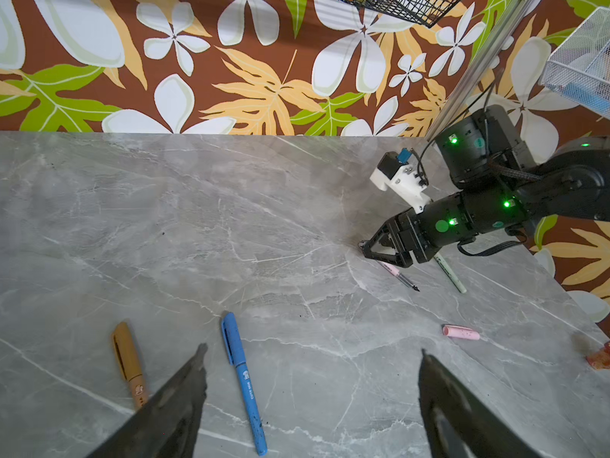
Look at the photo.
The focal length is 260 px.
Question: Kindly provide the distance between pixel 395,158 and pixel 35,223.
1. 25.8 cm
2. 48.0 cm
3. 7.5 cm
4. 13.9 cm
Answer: 2.

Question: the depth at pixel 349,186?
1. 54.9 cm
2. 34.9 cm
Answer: 1.

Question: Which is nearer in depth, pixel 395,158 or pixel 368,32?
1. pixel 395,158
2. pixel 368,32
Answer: 1.

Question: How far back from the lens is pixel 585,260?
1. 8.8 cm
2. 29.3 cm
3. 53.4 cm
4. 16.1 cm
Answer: 3.

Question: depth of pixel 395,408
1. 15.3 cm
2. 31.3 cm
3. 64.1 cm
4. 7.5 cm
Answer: 2.

